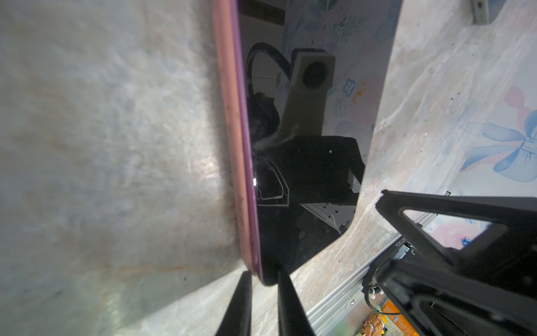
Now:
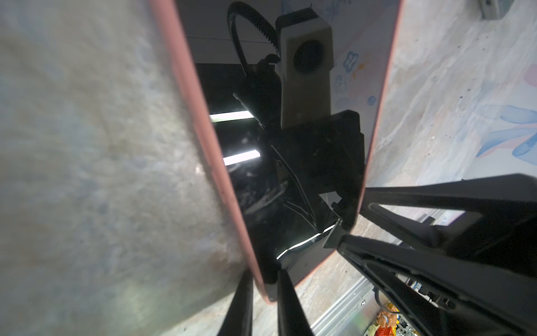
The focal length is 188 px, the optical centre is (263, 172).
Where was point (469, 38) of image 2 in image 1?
[462, 38]
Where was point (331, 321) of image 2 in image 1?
[320, 317]
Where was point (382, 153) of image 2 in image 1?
[381, 135]
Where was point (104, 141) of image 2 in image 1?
[142, 29]
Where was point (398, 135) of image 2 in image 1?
[397, 120]
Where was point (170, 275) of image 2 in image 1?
[179, 206]
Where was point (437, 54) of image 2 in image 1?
[435, 46]
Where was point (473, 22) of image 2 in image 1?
[465, 23]
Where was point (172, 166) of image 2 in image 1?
[198, 80]
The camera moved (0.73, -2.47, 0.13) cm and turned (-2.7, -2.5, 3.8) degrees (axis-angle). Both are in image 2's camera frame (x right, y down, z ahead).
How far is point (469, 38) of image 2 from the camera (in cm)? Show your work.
In image 1: (462, 38)
Lens distortion: small, but non-square pixels can throw off triangulation
Estimated depth ≈ 13.2 cm
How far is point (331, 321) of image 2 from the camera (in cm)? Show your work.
In image 1: (320, 317)
Lens distortion: small, but non-square pixels can throw off triangulation
Estimated depth ≈ 25.2 cm
